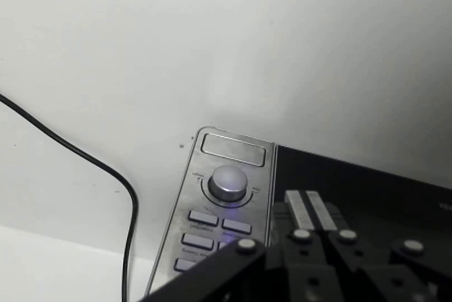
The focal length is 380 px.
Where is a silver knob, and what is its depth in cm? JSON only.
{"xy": [227, 182], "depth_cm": 31.6}
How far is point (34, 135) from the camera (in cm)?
43.9
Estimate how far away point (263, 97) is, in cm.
36.0
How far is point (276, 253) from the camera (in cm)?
12.2
